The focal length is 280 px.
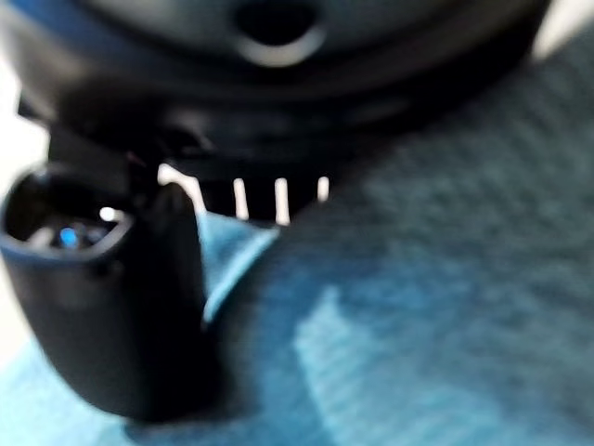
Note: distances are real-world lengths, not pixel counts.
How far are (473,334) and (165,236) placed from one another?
0.217ft

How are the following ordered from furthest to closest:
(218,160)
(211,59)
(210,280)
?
(210,280), (218,160), (211,59)

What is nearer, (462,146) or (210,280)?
(462,146)

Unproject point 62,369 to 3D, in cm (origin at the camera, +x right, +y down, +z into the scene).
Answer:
(-5.7, 3.3, 6.8)

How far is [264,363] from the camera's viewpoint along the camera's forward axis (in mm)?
68

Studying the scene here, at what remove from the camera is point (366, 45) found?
0.043 meters

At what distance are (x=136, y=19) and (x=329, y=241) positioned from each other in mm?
51

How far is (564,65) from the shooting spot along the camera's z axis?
75mm

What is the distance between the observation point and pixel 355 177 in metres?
0.064

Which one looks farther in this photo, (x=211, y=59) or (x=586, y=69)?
(x=586, y=69)

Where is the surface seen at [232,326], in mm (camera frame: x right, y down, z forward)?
(-17, 25, 73)

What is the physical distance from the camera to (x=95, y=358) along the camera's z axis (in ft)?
0.216

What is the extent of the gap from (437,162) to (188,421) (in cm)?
9.0

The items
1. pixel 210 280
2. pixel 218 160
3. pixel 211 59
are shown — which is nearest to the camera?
pixel 211 59

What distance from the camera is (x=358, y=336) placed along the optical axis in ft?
0.200

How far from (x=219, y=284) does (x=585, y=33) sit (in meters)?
0.105

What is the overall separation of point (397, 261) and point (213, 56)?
5.2 centimetres

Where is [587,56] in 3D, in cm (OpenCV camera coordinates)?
(7.6, -4.6, 7.1)

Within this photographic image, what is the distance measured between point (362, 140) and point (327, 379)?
5.2 cm

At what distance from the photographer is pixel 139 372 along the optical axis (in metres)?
0.069

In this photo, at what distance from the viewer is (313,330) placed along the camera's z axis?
65 millimetres

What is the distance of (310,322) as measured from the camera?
2.58 inches
